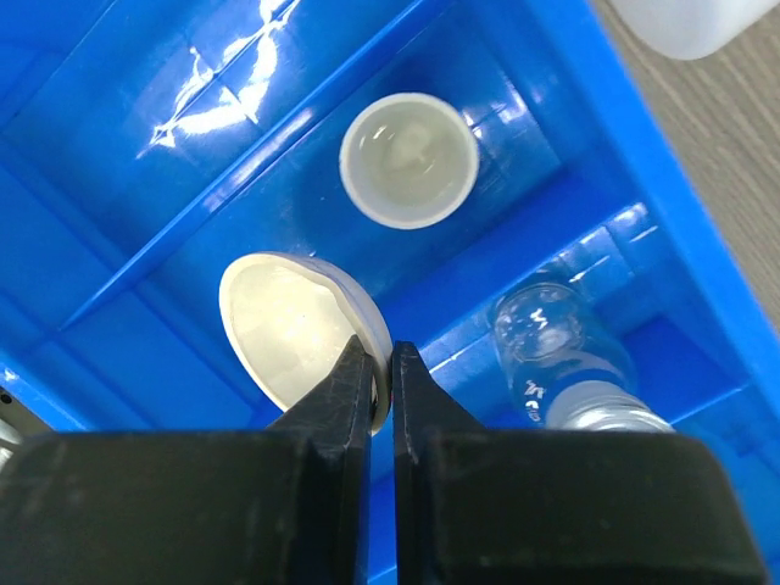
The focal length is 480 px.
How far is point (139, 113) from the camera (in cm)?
19.6
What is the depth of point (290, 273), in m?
0.137
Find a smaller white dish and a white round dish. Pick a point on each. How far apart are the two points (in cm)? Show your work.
Smaller white dish: at (408, 160), depth ≈ 16.3 cm
White round dish: at (293, 329), depth ≈ 14.6 cm
Gap in the image plane ≈ 6.7 cm
Depth gap = 16.3 - 14.6 = 1.7 cm
Straight-line distance = √(gap in the image plane² + depth gap²) = √(6.7² + 1.7²) = 6.9 cm
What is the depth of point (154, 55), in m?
0.187
